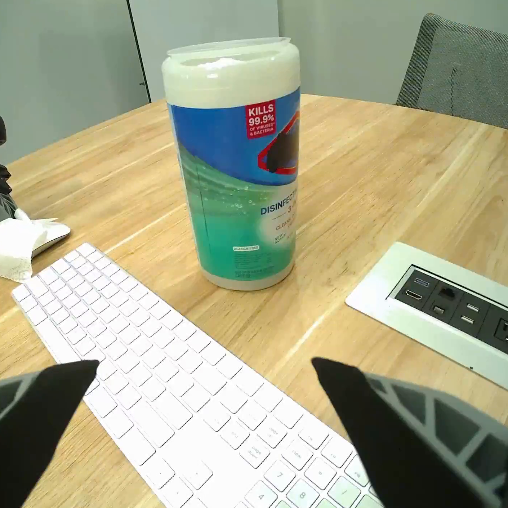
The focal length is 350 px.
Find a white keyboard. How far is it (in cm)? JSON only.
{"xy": [261, 483], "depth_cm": 21.8}
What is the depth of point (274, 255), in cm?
33.0
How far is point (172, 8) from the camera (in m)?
1.780
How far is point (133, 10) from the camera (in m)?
1.652
